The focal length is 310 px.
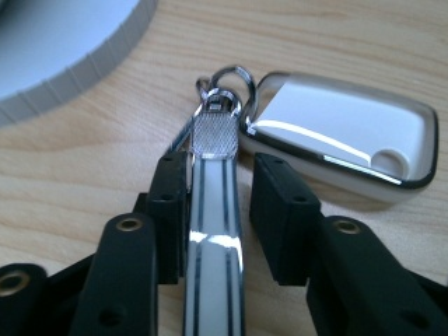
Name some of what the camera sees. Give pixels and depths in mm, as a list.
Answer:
- white key fob (340, 140): 112 mm
- flat striped metal strap (214, 231): 79 mm

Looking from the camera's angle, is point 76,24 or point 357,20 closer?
point 76,24

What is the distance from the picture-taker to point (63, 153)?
0.117 metres

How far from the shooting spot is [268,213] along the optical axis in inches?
3.24

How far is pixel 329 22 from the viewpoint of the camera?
0.501 ft

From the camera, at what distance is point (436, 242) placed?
0.372 feet

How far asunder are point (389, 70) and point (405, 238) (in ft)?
0.247

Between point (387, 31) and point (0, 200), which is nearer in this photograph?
point (0, 200)

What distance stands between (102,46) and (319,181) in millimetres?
103

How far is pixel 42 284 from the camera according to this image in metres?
0.053

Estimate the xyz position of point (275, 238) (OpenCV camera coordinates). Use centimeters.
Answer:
(1.3, 1.8, 7.9)

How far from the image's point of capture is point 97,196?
0.111 m

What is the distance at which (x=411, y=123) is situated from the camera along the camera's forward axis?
0.115 meters

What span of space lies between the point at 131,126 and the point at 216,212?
0.207ft

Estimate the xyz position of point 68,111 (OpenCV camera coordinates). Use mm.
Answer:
(-67, -24, 125)

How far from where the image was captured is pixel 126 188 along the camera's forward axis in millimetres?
113

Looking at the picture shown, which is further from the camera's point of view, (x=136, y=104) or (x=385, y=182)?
(x=136, y=104)

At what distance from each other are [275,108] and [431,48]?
0.090 metres
